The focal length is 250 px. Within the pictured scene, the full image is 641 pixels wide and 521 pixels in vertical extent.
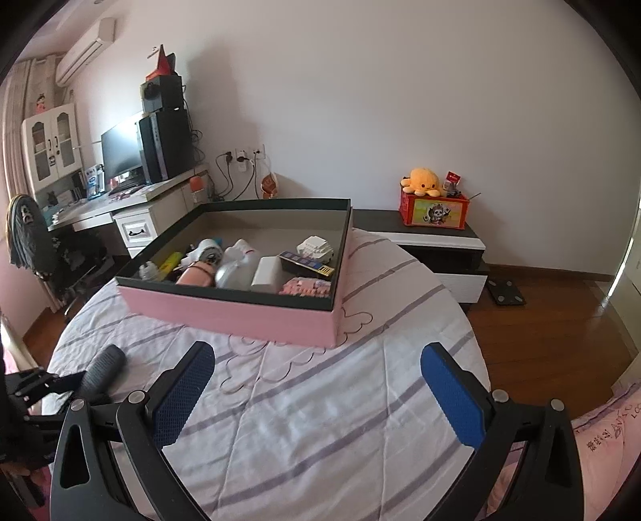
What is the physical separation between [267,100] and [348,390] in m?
1.325

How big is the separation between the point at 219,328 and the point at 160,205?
0.992 metres

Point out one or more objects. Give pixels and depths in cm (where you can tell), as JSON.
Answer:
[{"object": "round bed", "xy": [320, 420], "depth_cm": 15.8}, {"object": "orange plush toy", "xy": [425, 182], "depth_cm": 98.5}, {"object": "remote", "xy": [102, 371]}, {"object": "chair", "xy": [28, 236]}]

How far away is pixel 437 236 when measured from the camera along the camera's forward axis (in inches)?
39.76

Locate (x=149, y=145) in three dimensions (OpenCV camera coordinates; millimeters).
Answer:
(-812, -631, 883)

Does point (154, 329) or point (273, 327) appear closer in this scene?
point (273, 327)

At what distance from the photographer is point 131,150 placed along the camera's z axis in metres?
1.081

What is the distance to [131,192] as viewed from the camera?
935 millimetres

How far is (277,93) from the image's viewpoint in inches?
39.26

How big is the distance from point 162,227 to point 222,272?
95.5 centimetres

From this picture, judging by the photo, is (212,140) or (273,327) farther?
(212,140)

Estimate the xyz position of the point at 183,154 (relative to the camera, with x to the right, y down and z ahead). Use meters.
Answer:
(-0.706, -0.645, 1.071)

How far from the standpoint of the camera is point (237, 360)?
20.7 cm

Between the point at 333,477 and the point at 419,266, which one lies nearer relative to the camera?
the point at 333,477

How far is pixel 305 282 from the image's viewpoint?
0.236 meters

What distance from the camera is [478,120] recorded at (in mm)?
895

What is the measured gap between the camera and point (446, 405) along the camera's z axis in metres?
0.076

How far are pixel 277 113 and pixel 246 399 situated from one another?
4.218 feet
